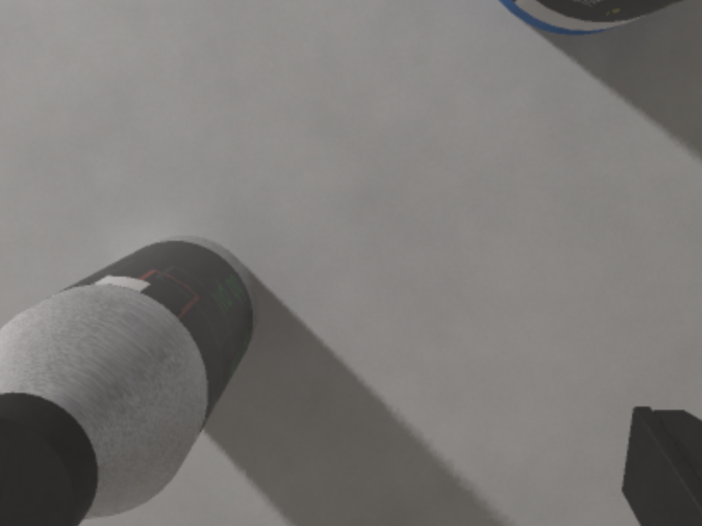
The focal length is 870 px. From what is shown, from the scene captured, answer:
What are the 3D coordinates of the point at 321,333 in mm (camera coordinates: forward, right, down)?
(305, -10, 25)

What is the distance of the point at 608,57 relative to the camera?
28.8 centimetres

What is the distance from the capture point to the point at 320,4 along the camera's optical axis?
0.943 ft

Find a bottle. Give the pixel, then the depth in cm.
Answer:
[106,393], 17.2 cm

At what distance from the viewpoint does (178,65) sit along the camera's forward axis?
0.292 m

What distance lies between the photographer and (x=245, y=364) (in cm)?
30.7

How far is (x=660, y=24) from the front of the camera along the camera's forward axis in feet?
0.939

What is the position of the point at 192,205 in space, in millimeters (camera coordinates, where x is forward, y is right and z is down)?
(299, -55, -20)

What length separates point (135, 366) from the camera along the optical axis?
0.181 metres

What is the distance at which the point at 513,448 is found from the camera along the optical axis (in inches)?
12.19

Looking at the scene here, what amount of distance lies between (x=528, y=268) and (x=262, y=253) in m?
0.091

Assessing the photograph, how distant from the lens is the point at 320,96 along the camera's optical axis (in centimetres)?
29.2

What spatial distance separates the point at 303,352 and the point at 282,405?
2.1 centimetres
